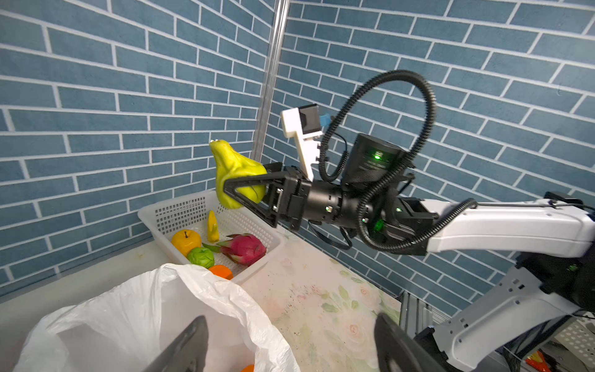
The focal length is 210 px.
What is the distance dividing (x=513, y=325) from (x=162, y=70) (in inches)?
32.40

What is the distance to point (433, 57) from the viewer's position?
54.7 cm

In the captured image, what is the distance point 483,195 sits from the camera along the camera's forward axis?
56.8 cm

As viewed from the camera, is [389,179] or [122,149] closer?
[389,179]

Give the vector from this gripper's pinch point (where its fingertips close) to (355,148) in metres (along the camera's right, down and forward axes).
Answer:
(0.081, -0.113, 0.158)

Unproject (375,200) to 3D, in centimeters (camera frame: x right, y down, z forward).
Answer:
(10.8, -0.2, 26.3)

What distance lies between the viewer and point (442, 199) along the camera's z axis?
61.7 centimetres

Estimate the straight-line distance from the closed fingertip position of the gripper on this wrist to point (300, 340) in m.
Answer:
0.48

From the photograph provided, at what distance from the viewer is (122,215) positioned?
22.08 inches

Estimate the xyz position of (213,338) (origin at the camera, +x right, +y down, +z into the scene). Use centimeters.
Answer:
(-15.4, 25.7, 42.4)

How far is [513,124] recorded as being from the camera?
0.51m

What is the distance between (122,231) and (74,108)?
0.997 feet

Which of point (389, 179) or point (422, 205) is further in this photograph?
point (422, 205)

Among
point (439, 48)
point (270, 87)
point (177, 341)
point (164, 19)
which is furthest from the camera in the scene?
point (270, 87)

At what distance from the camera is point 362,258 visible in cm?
80.1

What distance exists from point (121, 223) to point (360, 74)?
799 mm

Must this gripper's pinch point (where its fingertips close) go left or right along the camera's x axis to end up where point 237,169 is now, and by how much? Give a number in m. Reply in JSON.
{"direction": "left", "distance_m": 0.064}

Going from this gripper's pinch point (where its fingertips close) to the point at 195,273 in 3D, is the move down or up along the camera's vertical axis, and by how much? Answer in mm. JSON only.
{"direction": "down", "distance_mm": 41}

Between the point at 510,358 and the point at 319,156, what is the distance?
821mm

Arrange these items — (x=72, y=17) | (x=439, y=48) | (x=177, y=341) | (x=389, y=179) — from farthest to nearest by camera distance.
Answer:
(x=439, y=48) → (x=72, y=17) → (x=389, y=179) → (x=177, y=341)

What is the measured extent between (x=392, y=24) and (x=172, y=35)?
0.57 metres

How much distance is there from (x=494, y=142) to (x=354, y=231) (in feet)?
1.75

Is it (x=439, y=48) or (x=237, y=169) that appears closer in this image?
(x=237, y=169)

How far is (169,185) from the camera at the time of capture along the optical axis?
0.64 metres

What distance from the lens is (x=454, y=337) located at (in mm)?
376

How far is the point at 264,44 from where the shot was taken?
0.72 metres

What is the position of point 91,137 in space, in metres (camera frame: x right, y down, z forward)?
(-0.415, -0.131, 0.439)
